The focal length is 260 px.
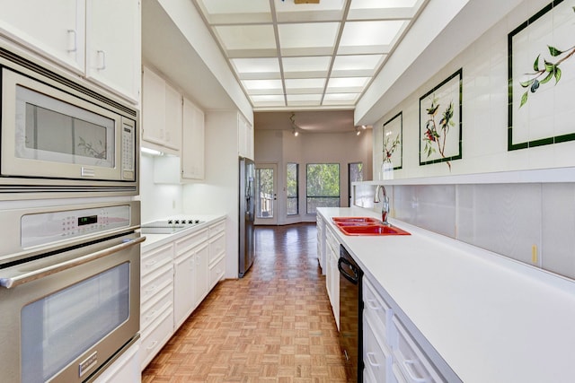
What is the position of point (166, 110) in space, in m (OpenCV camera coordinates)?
(-1.14, -0.77, 2.43)

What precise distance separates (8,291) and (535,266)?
72.5 inches

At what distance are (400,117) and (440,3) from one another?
5.31 ft

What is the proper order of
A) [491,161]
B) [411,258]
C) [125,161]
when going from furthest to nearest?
[491,161]
[411,258]
[125,161]

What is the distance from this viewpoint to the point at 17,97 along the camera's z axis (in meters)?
0.68

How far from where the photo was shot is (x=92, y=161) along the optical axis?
93cm

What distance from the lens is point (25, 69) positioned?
2.29 feet

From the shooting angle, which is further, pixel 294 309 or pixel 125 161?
pixel 294 309

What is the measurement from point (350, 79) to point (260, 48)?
4.43 feet

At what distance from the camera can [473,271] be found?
1.17m

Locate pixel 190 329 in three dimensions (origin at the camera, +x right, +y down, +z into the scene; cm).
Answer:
(-86, 122, 227)

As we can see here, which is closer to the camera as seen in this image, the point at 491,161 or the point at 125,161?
the point at 125,161

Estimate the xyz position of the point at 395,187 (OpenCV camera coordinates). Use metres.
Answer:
(1.16, -0.05, 2.76)

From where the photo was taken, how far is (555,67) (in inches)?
49.5

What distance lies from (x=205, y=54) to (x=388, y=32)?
1.65 m

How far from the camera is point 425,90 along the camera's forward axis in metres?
2.59

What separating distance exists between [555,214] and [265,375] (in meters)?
1.82

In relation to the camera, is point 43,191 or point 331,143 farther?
point 331,143

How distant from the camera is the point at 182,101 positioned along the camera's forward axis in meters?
2.79

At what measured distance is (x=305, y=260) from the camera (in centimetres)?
439

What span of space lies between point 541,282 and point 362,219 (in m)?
1.90

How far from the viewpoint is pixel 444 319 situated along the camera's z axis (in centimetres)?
74

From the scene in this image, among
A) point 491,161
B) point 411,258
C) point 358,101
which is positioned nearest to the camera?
point 411,258
